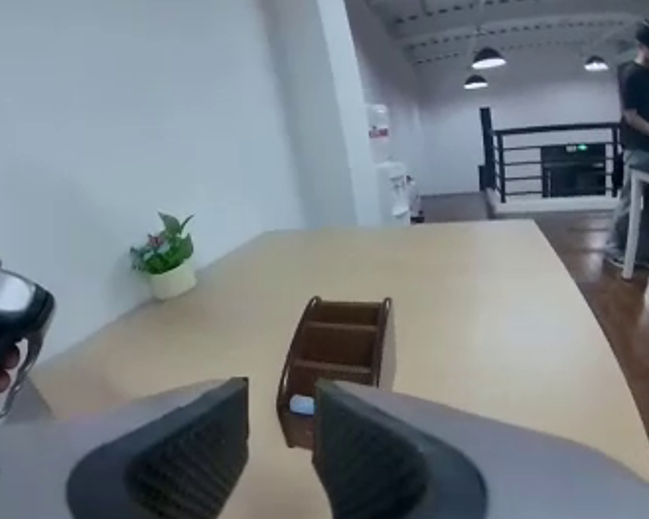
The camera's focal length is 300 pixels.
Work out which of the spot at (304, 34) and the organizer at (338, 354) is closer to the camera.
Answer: The organizer at (338, 354)
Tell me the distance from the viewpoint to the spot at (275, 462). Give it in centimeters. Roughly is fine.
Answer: 30 centimeters
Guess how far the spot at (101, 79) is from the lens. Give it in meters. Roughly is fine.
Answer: 0.58 meters
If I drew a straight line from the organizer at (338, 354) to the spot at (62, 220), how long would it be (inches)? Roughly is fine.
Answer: 27 inches
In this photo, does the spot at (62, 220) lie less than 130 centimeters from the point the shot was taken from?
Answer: Yes
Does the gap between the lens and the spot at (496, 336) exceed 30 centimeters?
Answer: Yes
